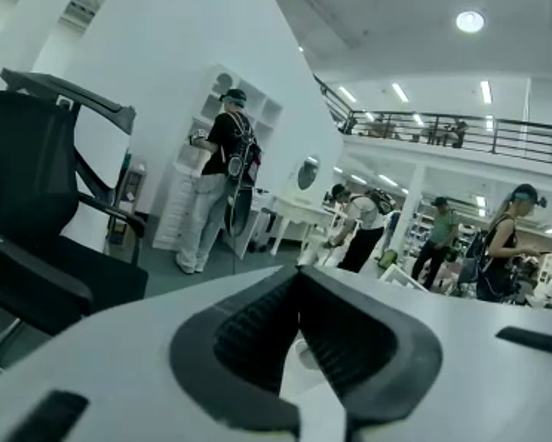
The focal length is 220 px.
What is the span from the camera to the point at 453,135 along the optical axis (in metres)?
4.251

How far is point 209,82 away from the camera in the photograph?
1.928 metres

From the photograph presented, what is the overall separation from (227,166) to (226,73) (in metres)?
1.153

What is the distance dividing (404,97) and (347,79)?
2.176 m

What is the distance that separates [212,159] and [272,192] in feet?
5.066

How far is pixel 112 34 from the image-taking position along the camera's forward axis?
1.370m

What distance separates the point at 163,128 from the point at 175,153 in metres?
0.310

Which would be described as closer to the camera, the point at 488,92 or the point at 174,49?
the point at 174,49

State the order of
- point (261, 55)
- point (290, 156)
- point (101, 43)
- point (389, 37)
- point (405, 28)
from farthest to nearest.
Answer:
point (389, 37) > point (405, 28) > point (290, 156) > point (261, 55) > point (101, 43)

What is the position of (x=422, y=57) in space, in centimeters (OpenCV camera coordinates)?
(412.9, -435.2, 429.2)

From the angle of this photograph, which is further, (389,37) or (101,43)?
(389,37)

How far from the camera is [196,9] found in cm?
162.1

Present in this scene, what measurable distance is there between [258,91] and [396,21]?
497.0 cm

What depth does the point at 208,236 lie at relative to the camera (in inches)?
76.63

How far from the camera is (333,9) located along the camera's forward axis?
13.643 feet

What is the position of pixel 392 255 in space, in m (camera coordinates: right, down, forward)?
(2.327, 0.800, 4.308)

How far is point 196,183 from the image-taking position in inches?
71.03

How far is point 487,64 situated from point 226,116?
678.9 centimetres

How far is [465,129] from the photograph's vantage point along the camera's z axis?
4042 millimetres

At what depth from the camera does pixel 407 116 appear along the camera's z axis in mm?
5026

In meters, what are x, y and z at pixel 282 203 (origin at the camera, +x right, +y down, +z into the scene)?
(0.090, -0.229, 3.076)

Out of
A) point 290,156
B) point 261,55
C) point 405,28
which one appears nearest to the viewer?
point 261,55

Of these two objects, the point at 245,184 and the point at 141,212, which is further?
the point at 141,212
